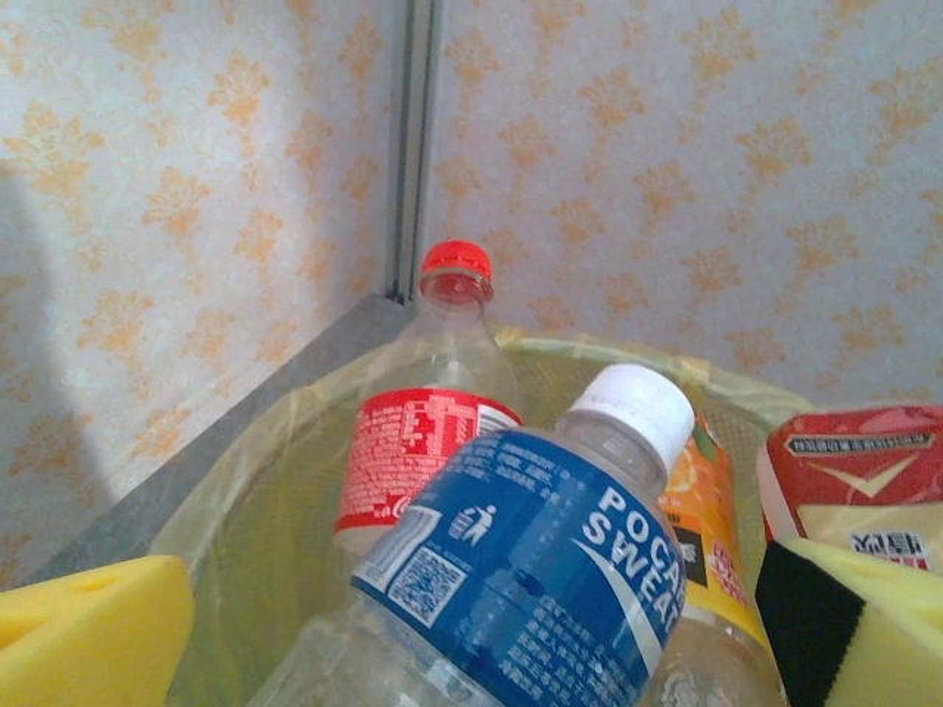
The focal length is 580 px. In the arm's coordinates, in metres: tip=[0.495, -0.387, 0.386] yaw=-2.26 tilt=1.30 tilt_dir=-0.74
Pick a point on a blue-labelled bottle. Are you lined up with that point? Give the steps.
Blue-labelled bottle: at (531, 576)
Going straight down, the gripper lands at: (459, 612)
Gap right in the picture ~ 0.013 m
Gap up in the picture ~ 0.006 m
Picture right, in the arm's axes = (cos(yaw), sin(yaw)) = (cos(-2.26), sin(-2.26)) = (-0.636, -0.772)
Picture up, in the arm's axes = (-sin(yaw), cos(yaw)) = (0.772, -0.636)
Move = gap right * picture right + gap up * picture up = 0.013 * (-0.636, -0.772) + 0.006 * (0.772, -0.636) = (-0.004, -0.014) m
New position = tip + move = (0.495, -0.387) + (-0.004, -0.014) = (0.491, -0.401) m
Distance to move = sqrt((-0.004)**2 + (-0.014)**2) = 0.015 m
Lined up (within 0.02 m)? 0.015 < 0.02, so yes
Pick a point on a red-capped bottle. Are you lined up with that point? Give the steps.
Red-capped bottle: at (430, 433)
Going straight down, the gripper lands at: (459, 612)
Gap right in the picture ~ -0.005 m
Gap up in the picture ~ 0.072 m
Picture right, in the arm's axes = (cos(yaw), sin(yaw)) = (cos(-2.26), sin(-2.26)) = (-0.636, -0.772)
Picture up, in the arm's axes = (-sin(yaw), cos(yaw)) = (0.772, -0.636)
Move = gap right * picture right + gap up * picture up = -0.005 * (-0.636, -0.772) + 0.072 * (0.772, -0.636) = (0.059, -0.042) m
New position = tip + move = (0.495, -0.387) + (0.059, -0.042) = (0.554, -0.429) m
Distance to move = sqrt(0.059**2 + (-0.042)**2) = 0.072 m
Lined up (within 0.02 m)? 0.072 >= 0.02, so no
